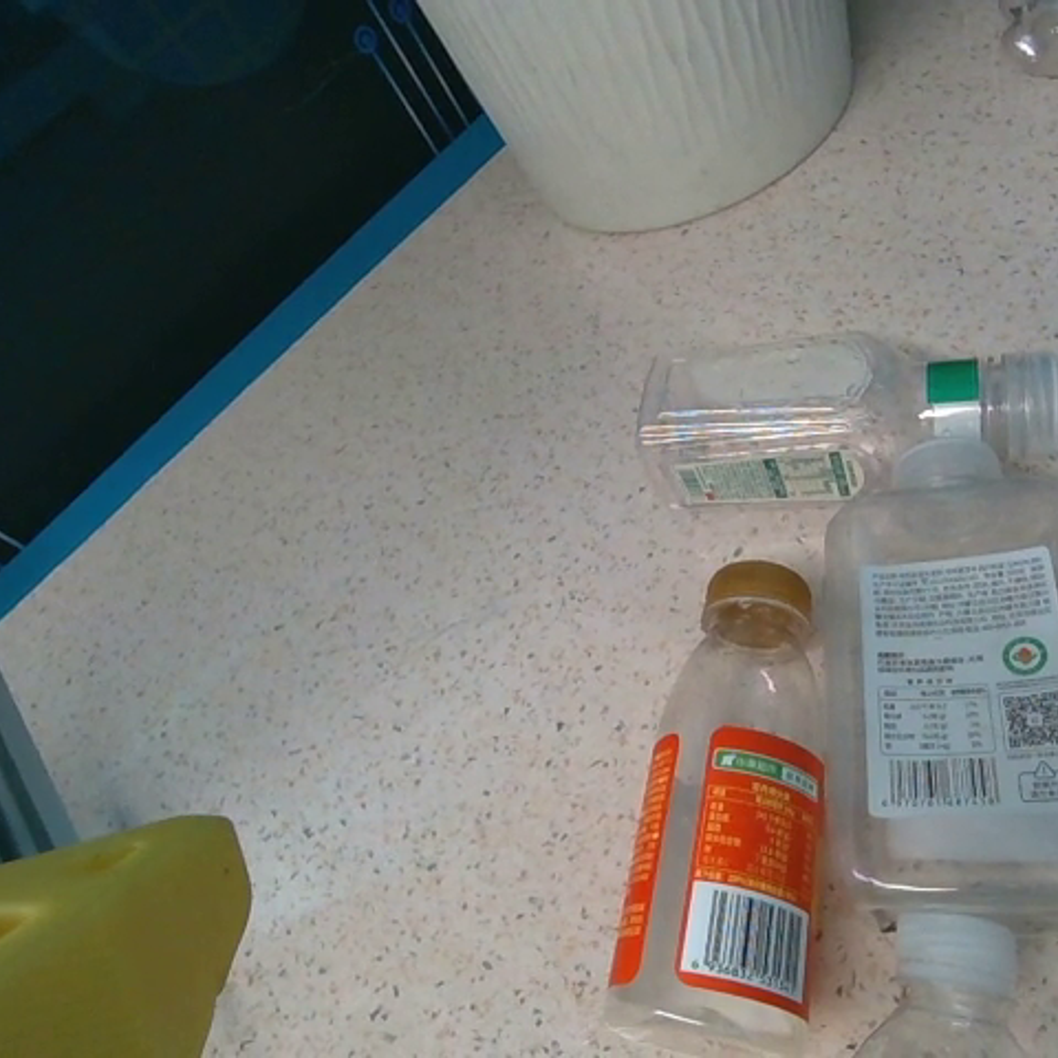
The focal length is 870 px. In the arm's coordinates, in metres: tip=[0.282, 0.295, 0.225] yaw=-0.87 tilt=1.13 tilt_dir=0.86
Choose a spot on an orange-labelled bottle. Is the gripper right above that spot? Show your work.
Orange-labelled bottle: pixel (724, 862)
Spot straight below the gripper: (886, 1045)
Gap right in the image ~ -0.035 m
Gap up in the image ~ 0.044 m
Image right, in the arm's axes = (cos(yaw), sin(yaw)) = (cos(-0.87), sin(-0.87)) = (0.645, -0.764)
Image up, in the arm's axes = (-sin(yaw), cos(yaw)) = (0.764, 0.645)
Move = gap right * image right + gap up * image up = -0.035 * (0.645, -0.764) + 0.044 * (0.764, 0.645) = (0.011, 0.055) m
Goal = tip + move = (0.282, 0.295) + (0.011, 0.055) = (0.293, 0.350) m
Length of the move = sqrt(0.011**2 + 0.055**2) = 0.056 m
Lined up (within 0.02 m)? 0.056 >= 0.02, so no
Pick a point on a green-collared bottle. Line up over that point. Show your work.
Green-collared bottle: pixel (829, 422)
Spot straight below the gripper: (886, 1045)
Gap right in the image ~ 0.015 m (measured in the arm's xy plane; from this camera angle, the point appears left of the landing spot)
Gap up in the image ~ 0.203 m
Image right, in the arm's axes = (cos(yaw), sin(yaw)) = (cos(-0.87), sin(-0.87)) = (0.645, -0.764)
Image up, in the arm's axes = (-sin(yaw), cos(yaw)) = (0.764, 0.645)
Move = gap right * image right + gap up * image up = 0.015 * (0.645, -0.764) + 0.203 * (0.764, 0.645) = (0.165, 0.119) m
Goal = tip + move = (0.282, 0.295) + (0.165, 0.119) = (0.447, 0.414) m
Length of the move = sqrt(0.165**2 + 0.119**2) = 0.203 m
Lined up before the move (within 0.02 m)? 0.203 >= 0.02, so no
